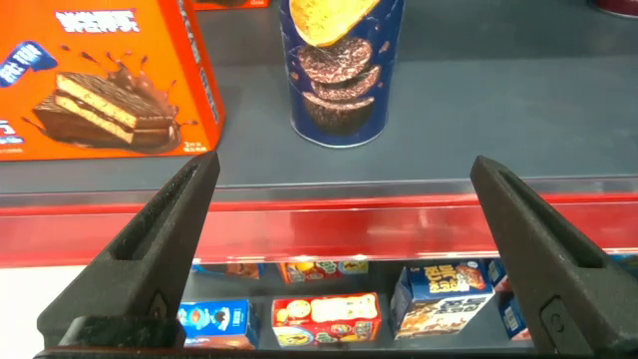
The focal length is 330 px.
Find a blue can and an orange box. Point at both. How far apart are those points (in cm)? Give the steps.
Blue can: at (340, 33), depth ~ 16.0 cm
Orange box: at (110, 93), depth ~ 17.9 cm
Difference across the image ~ 12.9 cm
Depth difference = 17.9 - 16.0 = 1.9 cm
Distance = sqrt(difference across the image**2 + depth difference**2) = sqrt(12.9**2 + 1.9**2) = 13.0 cm
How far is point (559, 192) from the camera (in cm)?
19.3
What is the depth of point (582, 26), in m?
0.30
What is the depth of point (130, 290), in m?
0.07
